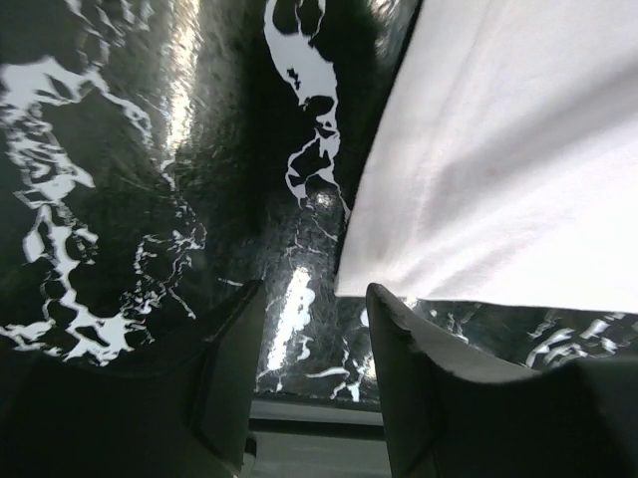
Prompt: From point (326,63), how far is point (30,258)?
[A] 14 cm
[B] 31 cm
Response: [A] 14 cm

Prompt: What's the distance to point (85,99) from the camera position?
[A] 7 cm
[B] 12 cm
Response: [B] 12 cm

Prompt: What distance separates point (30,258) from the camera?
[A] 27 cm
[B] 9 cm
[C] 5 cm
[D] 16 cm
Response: [D] 16 cm

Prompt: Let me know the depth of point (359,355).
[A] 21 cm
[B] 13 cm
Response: [A] 21 cm

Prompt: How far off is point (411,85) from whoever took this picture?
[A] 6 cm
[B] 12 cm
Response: [B] 12 cm

